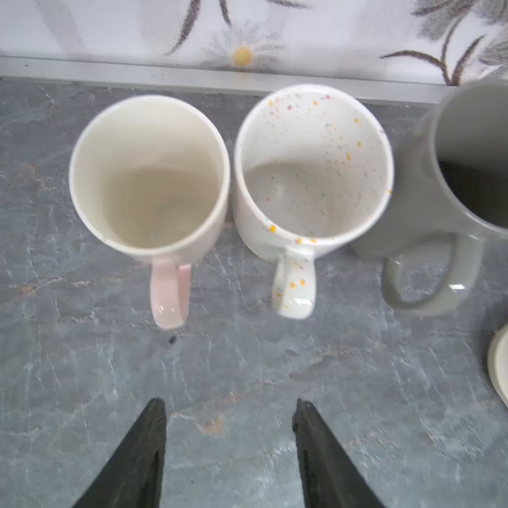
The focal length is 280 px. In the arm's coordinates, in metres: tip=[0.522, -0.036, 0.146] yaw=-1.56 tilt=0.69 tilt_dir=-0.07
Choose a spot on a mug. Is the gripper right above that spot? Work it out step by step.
Mug: pixel (154, 125)
Where the gripper would land: (220, 358)
Offset right in the image: about -0.040 m
Offset up in the image: about 0.129 m
Image right, in the arm's axes = (cos(yaw), sin(yaw)) = (cos(-1.56), sin(-1.56)) = (0.011, -1.000)
Image up, in the arm's axes = (-sin(yaw), cos(yaw)) = (1.000, 0.011)
Move = offset right * image right + offset up * image up = -0.040 * (0.011, -1.000) + 0.129 * (1.000, 0.011) = (0.129, 0.041) m
Goal = tip + move = (0.522, -0.036) + (0.129, 0.041) = (0.651, 0.005) m
Distance to move = sqrt(0.129^2 + 0.041^2) = 0.135 m
Lined up (within 0.02 m)? 0.135 >= 0.02, so no
